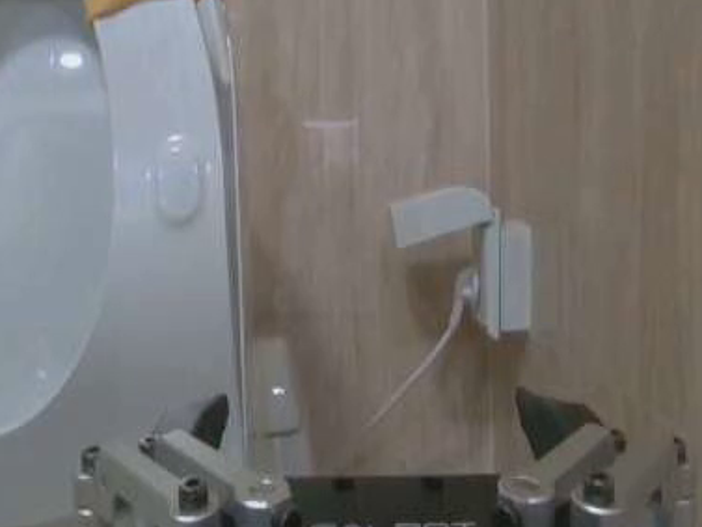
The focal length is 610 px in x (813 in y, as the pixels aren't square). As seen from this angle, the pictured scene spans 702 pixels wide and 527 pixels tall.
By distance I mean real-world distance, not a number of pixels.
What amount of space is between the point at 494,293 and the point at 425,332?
12.6cm

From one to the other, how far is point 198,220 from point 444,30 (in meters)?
0.47

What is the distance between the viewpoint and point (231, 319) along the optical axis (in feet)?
1.31

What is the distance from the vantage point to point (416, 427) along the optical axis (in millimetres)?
771

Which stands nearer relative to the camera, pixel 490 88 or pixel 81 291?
pixel 81 291

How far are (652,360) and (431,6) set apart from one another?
44.2 cm

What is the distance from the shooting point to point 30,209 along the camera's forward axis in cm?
47.9

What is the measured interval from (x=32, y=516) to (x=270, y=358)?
0.28 meters

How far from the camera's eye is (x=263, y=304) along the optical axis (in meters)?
0.77

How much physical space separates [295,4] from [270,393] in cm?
37.4

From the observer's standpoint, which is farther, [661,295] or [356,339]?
[356,339]

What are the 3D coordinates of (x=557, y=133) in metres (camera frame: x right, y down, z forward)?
(0.220, -0.105, 0.634)

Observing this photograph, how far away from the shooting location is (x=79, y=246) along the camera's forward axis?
47.8 centimetres

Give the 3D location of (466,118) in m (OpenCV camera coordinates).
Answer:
(0.148, -0.141, 0.765)

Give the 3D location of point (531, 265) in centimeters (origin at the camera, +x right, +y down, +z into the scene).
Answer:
(20.6, 0.0, 68.4)

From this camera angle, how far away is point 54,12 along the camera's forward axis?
491mm

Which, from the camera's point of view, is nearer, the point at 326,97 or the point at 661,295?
the point at 661,295

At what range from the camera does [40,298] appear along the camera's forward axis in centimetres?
47.5

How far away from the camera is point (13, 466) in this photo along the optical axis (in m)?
0.41

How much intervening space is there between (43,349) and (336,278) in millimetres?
377

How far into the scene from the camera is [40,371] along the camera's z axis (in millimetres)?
469
